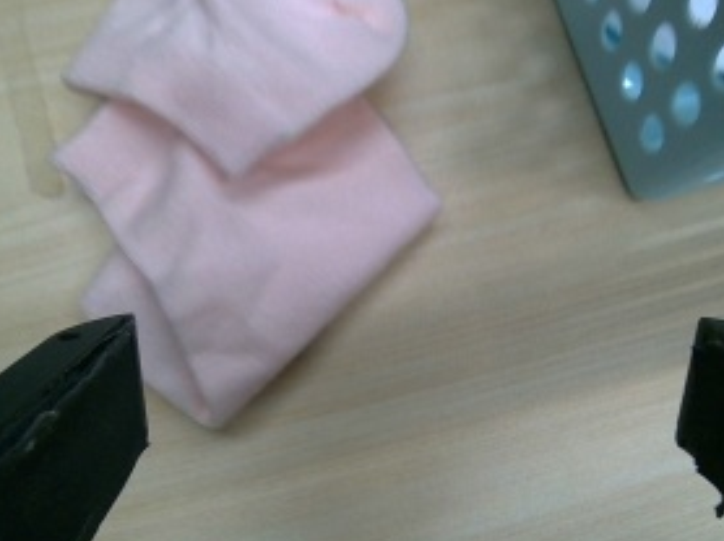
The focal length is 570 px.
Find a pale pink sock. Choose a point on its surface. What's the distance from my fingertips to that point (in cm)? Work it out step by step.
Where the fingertips would meet: pixel (407, 344), depth ≈ 11.4 cm
Pale pink sock: pixel (243, 66), depth ≈ 13.9 cm
Forward = object depth - fingertip depth = 13.9 - 11.4 = 2.5 cm
Right of the fingertips ≈ -3.8 cm
Down from the fingertips ≈ -6.7 cm
Distance = sqrt(forward^2 + right^2 + down^2) = sqrt(2.5^2 + (-3.8)^2 + (-6.7)^2) = 8.1 cm
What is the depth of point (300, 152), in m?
0.15
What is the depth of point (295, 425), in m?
0.15
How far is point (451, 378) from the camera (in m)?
0.16
